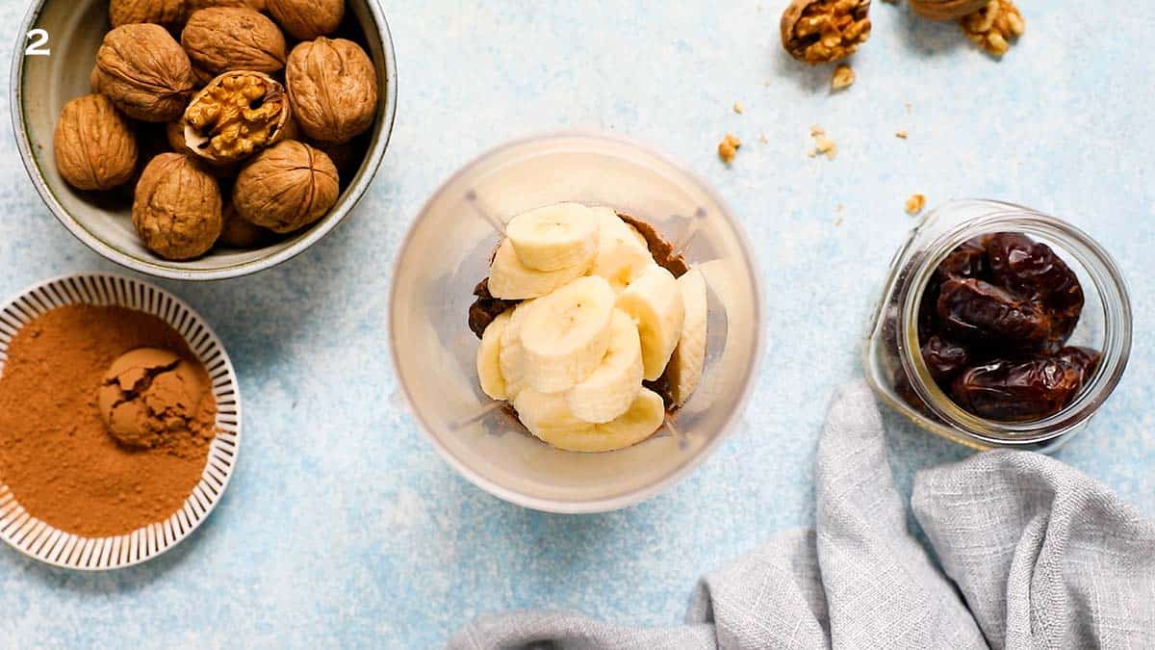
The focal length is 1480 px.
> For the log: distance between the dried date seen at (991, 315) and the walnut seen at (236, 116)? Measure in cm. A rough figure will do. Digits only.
26
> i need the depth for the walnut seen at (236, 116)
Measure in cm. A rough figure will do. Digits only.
48
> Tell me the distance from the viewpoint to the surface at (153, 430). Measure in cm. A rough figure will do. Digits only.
52
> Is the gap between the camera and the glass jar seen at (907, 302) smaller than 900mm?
Yes
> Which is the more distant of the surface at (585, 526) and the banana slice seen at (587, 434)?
surface at (585, 526)
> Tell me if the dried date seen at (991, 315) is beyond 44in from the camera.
No
